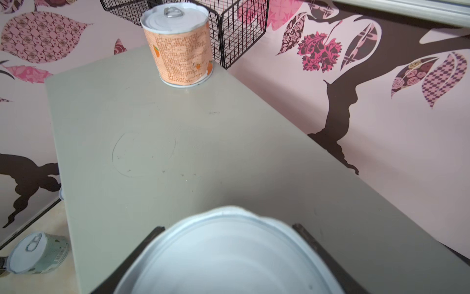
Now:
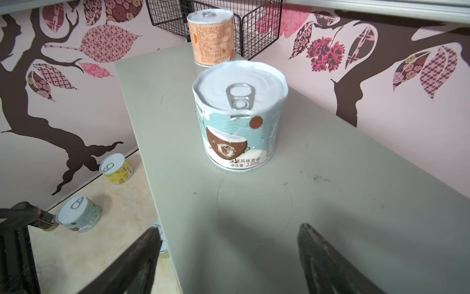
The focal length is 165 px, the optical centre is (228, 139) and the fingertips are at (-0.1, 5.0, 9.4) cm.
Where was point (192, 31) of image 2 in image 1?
[151, 42]
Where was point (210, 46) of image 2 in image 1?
[179, 62]
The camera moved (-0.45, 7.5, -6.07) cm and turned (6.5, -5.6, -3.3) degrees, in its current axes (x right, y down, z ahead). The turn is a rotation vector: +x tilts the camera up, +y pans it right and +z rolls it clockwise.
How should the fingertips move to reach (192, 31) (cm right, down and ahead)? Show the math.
Same point in image 1: (151, 42)
Lens distortion: small, but non-square pixels can throw off triangulation
Depth: about 25.6 cm
Right of the camera: about -5.5 cm
Down from the camera: about -15.6 cm
From the fingertips = (right, down, depth) - fingertips = (-5.5, -15.6, 25.6) - (-0.1, 5.0, 9.4) = (-5.4, -20.6, 16.2) cm
If I closed now, would that point be between the fingertips? no
